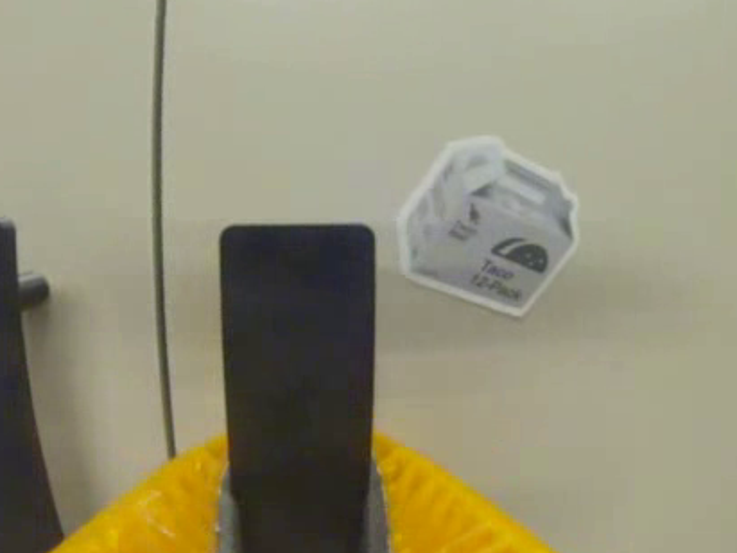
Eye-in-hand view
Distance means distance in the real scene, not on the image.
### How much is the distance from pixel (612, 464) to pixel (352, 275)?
The real-world distance between pixel (612, 464) and pixel (352, 275) is approximately 4.8 inches.

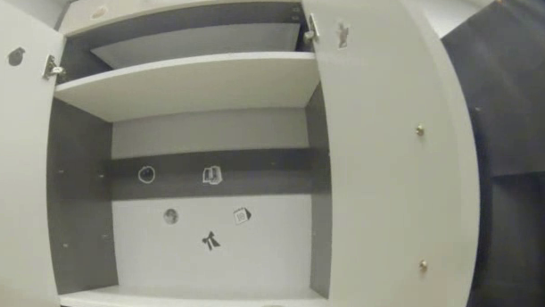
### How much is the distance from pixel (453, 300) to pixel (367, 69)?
The real-world distance between pixel (453, 300) and pixel (367, 69) is approximately 8.5 inches.

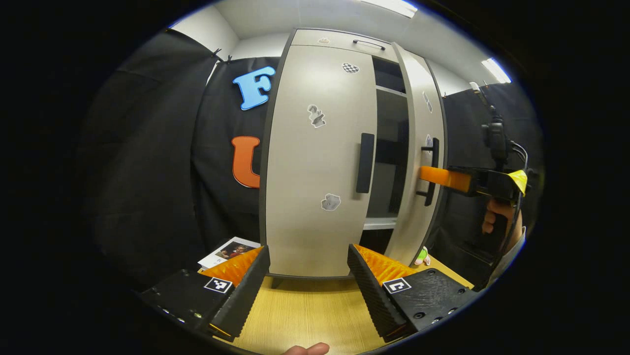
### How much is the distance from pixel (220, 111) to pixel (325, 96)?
The real-world distance between pixel (220, 111) and pixel (325, 96) is approximately 24.2 inches.

